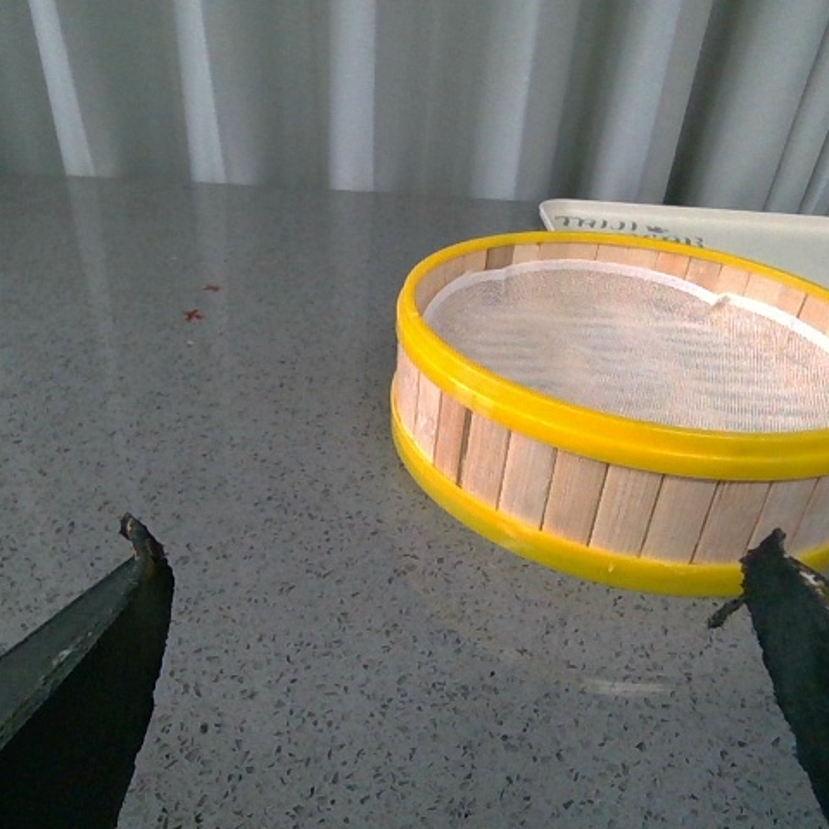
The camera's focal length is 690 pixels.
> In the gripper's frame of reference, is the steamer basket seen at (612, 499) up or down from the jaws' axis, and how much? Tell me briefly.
Move 2.8in down.
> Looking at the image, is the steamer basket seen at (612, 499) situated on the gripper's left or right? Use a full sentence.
To reach the steamer basket, the hand has to go right.
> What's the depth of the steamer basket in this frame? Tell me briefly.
The steamer basket sits 9.3in from the camera.
